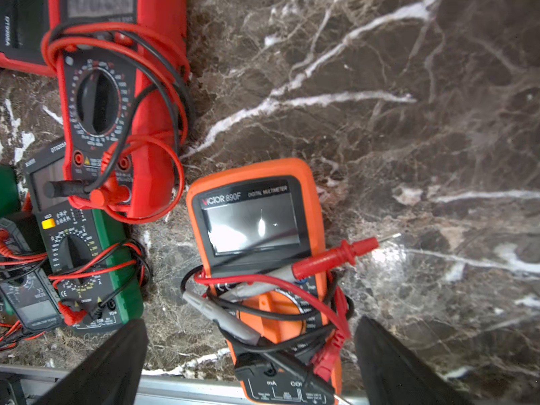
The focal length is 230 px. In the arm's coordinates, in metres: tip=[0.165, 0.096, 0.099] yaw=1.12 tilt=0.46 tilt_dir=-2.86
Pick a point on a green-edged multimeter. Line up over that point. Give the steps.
Green-edged multimeter: pixel (78, 232)
Going straight down, the gripper lands at: (272, 287)
Offset right in the image ~ -0.180 m
Offset up in the image ~ 0.012 m
Image right, in the arm's axes = (cos(yaw), sin(yaw)) = (cos(1.12), sin(1.12)) = (0.436, 0.900)
Image up, in the arm's axes = (-sin(yaw), cos(yaw)) = (-0.900, 0.436)
Move = offset right * image right + offset up * image up = -0.180 * (0.436, 0.900) + 0.012 * (-0.900, 0.436) = (-0.089, -0.157) m
Goal = tip + move = (0.165, 0.096) + (-0.089, -0.157) = (0.076, -0.061) m
Length of the move = sqrt((-0.089)**2 + (-0.157)**2) = 0.180 m
Lined up to begin with (within 0.02 m)? 0.180 >= 0.02, so no
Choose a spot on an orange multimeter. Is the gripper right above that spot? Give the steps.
Orange multimeter: pixel (255, 213)
Going straight down, the gripper lands at: (272, 287)
Offset right in the image ~ -0.012 m
Offset up in the image ~ 0.040 m
Image right, in the arm's axes = (cos(yaw), sin(yaw)) = (cos(1.12), sin(1.12)) = (0.436, 0.900)
Image up, in the arm's axes = (-sin(yaw), cos(yaw)) = (-0.900, 0.436)
Move = offset right * image right + offset up * image up = -0.012 * (0.436, 0.900) + 0.040 * (-0.900, 0.436) = (-0.041, 0.007) m
Goal = tip + move = (0.165, 0.096) + (-0.041, 0.007) = (0.124, 0.103) m
Length of the move = sqrt((-0.041)**2 + 0.007**2) = 0.042 m
Lined up (within 0.02 m)? 0.042 >= 0.02, so no
